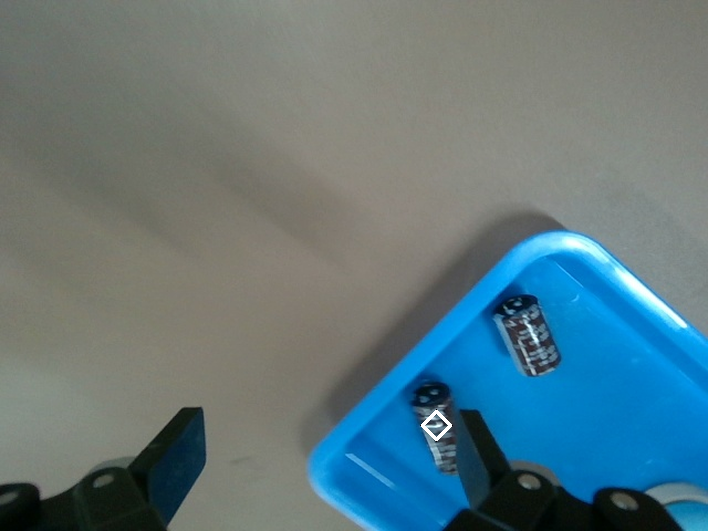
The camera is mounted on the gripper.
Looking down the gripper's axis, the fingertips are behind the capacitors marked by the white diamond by 12.8 centimetres.
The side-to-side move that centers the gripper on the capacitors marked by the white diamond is 6.5 centimetres right.
